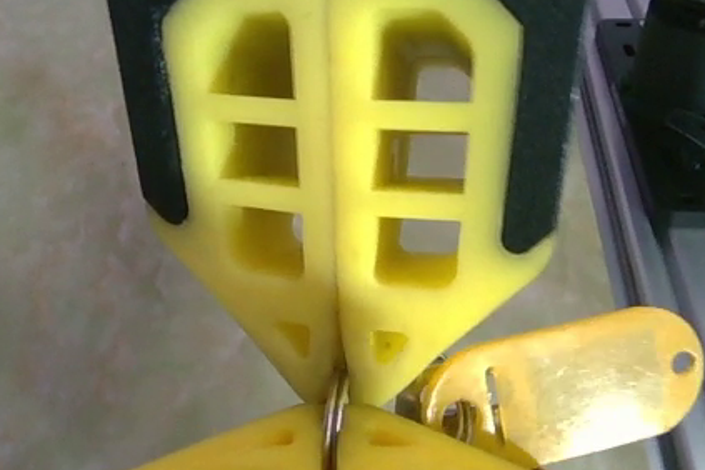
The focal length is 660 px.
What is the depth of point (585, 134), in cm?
38.8
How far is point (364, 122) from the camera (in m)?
0.073
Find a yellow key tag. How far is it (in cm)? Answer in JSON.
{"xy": [574, 375], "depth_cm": 10.4}
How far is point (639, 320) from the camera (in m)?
0.104
